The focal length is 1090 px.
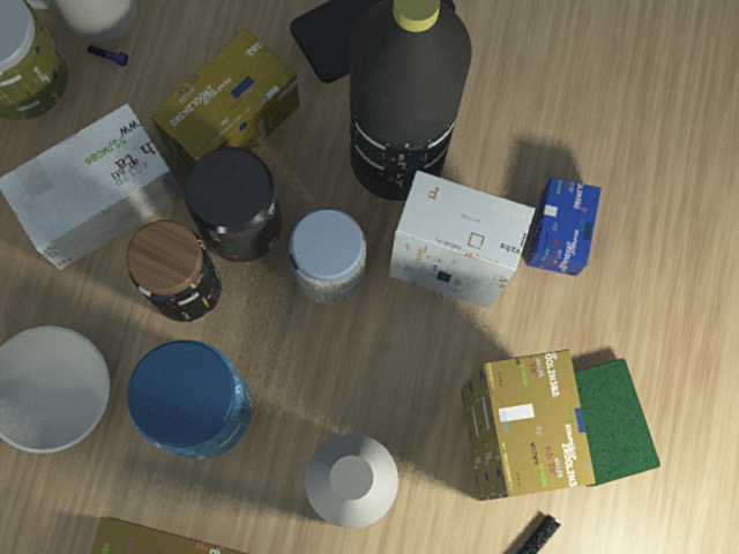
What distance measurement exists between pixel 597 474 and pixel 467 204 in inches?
10.59

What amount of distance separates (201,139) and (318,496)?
1.078ft

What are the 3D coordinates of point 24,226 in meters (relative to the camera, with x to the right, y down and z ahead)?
(-0.288, -0.042, 0.913)

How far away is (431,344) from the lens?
3.197 feet

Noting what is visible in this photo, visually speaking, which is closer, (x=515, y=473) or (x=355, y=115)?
(x=515, y=473)

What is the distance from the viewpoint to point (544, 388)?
79.6 cm

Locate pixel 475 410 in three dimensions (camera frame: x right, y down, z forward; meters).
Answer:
(0.085, 0.108, 0.885)

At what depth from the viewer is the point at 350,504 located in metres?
0.77

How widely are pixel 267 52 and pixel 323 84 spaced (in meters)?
0.09

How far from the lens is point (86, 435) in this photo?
923mm

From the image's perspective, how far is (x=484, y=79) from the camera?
3.378 feet

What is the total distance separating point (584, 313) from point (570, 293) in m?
0.02

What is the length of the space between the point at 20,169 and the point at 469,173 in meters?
0.40

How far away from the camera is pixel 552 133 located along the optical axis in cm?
101.9

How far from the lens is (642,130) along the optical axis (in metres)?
1.02

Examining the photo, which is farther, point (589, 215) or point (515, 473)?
point (589, 215)

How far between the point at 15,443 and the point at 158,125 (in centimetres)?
29.6

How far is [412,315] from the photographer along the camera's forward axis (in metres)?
0.98

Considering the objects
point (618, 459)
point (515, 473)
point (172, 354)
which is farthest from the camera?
point (618, 459)

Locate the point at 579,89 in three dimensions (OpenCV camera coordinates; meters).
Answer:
(0.197, -0.176, 1.029)

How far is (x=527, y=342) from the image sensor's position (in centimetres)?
97.6

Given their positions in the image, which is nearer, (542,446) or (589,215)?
(542,446)

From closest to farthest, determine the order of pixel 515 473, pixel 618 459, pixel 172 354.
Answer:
pixel 515 473 → pixel 172 354 → pixel 618 459
